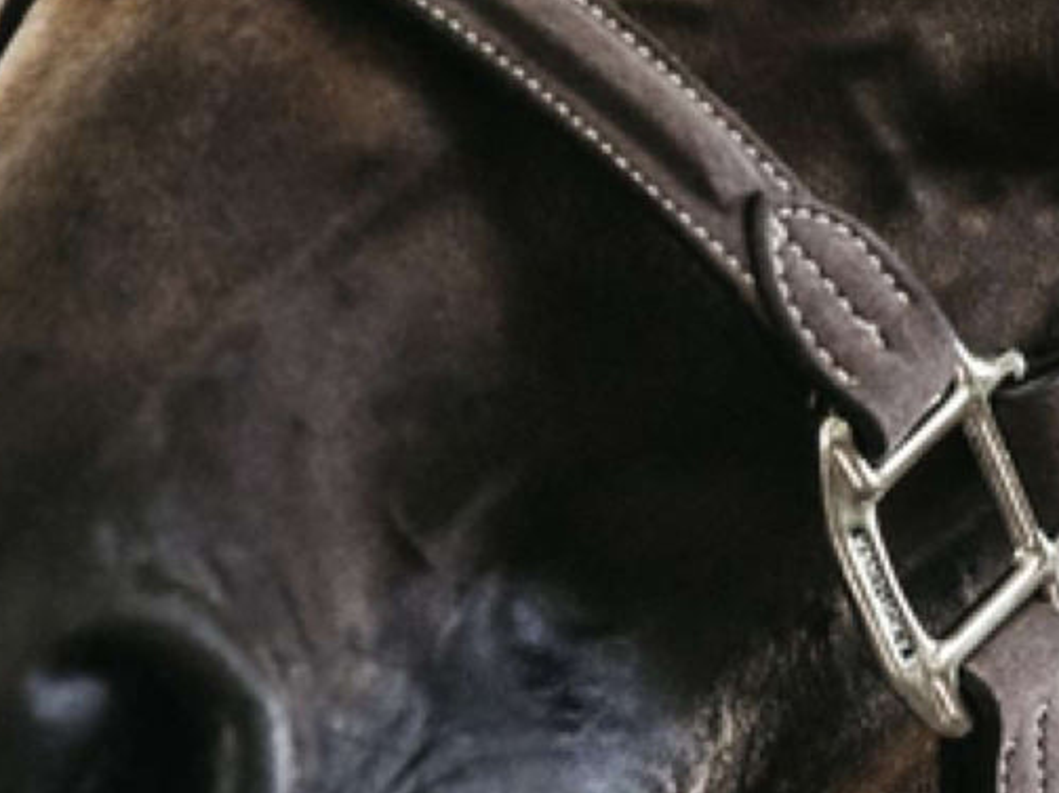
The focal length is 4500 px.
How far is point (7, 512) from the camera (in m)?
0.683
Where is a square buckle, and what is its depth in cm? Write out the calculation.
Pixel: (874, 560)
Opposite edges: (935, 726), (961, 348)
Size in pixels = sqrt((961 - 935)^2 + (726 - 348)^2) = 379 px
Real size ≈ 6.4 cm
Distance from the camera = focal length * real size / size in pixels = 4500 * 6.4 / 379 = 76.0 cm
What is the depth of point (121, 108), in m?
0.723
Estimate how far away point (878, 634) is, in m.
0.755
